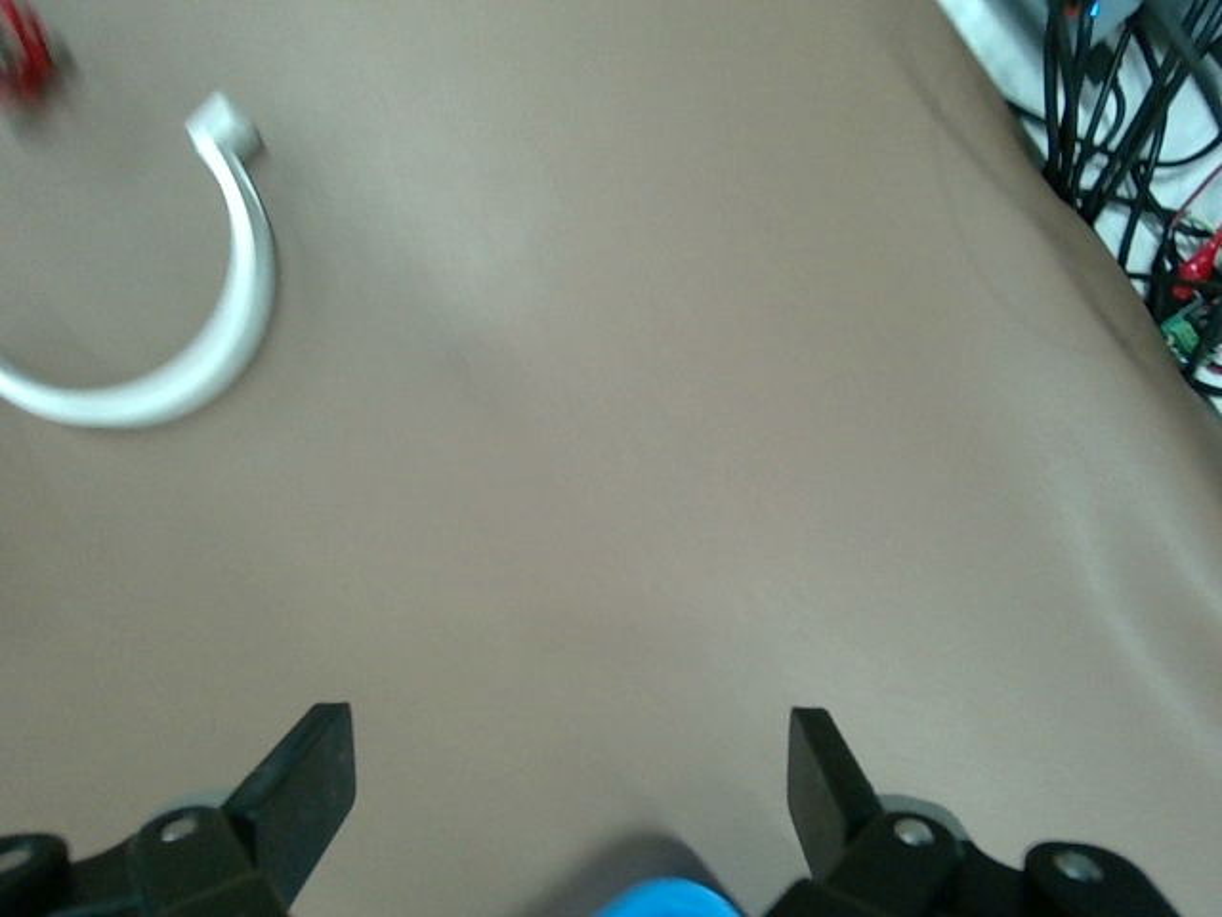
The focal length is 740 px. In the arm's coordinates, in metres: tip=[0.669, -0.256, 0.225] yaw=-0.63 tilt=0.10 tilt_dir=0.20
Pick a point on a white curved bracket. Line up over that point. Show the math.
White curved bracket: at (184, 383)
Going straight down, the gripper lands at: (569, 578)
Offset right in the image ~ -0.194 m
Offset up in the image ~ 0.107 m
Image right, in the arm's axes = (cos(yaw), sin(yaw)) = (cos(-0.63), sin(-0.63)) = (0.808, -0.589)
Image up, in the arm's axes = (-sin(yaw), cos(yaw)) = (0.589, 0.808)
Move = offset right * image right + offset up * image up = -0.194 * (0.808, -0.589) + 0.107 * (0.589, 0.808) = (-0.094, 0.201) m
Target = tip + move = (0.669, -0.256) + (-0.094, 0.201) = (0.575, -0.055) m
Distance to move = sqrt((-0.094)**2 + 0.201**2) = 0.222 m
Lined up to begin with (within 0.02 m)? 0.222 >= 0.02, so no
